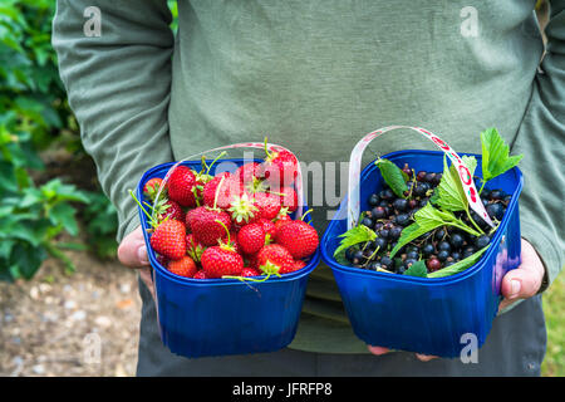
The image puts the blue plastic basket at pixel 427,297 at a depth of 63.4 centimetres.
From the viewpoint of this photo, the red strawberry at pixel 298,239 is 66.6 centimetres away.
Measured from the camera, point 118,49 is 81.7 centimetres away.
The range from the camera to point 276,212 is 70.2 centimetres.
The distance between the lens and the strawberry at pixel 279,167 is 70.1 centimetres.
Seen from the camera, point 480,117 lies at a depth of 74.4 centimetres.
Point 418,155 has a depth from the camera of 74.1 centimetres.
